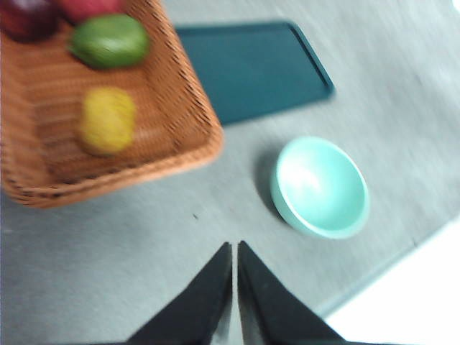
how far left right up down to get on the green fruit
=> Before approaching the green fruit, the arm must first move 0.130 metres left and 0.081 metres up.
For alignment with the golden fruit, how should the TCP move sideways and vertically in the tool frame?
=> Lining up the fingers on the golden fruit means moving them 0.120 metres left and 0.011 metres up.
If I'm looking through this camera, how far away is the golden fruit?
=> The camera sees the golden fruit at a depth of 0.303 metres.
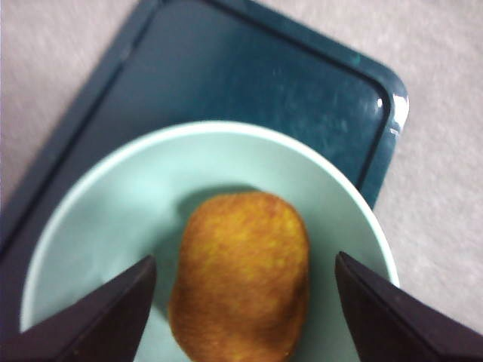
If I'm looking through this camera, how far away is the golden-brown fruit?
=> The camera sees the golden-brown fruit at a depth of 0.111 metres.
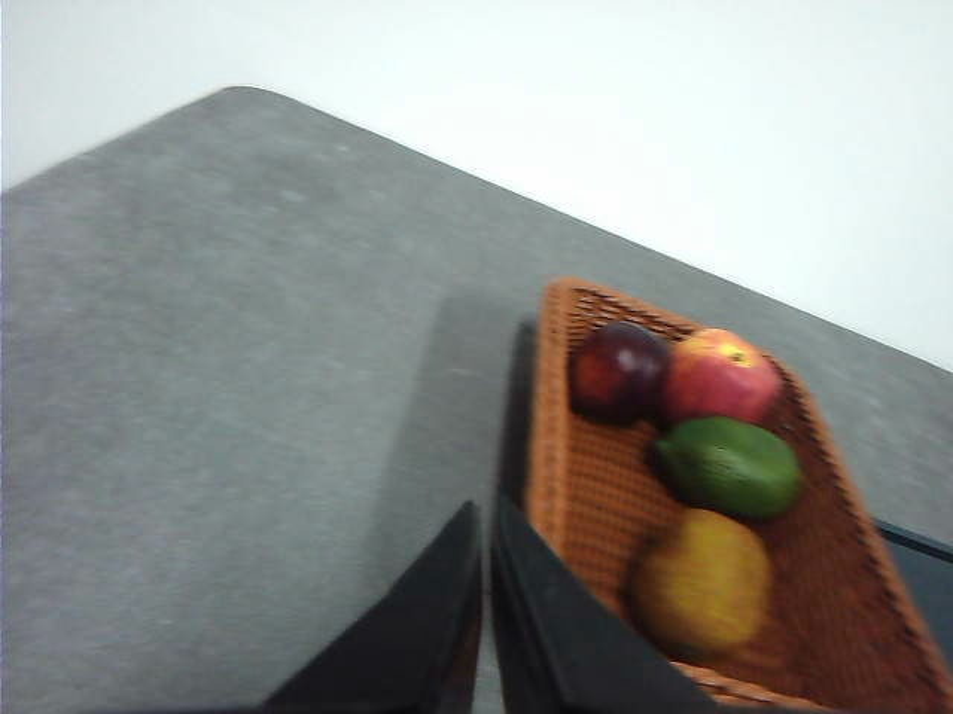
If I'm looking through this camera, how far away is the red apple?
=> The camera sees the red apple at a depth of 0.409 metres.
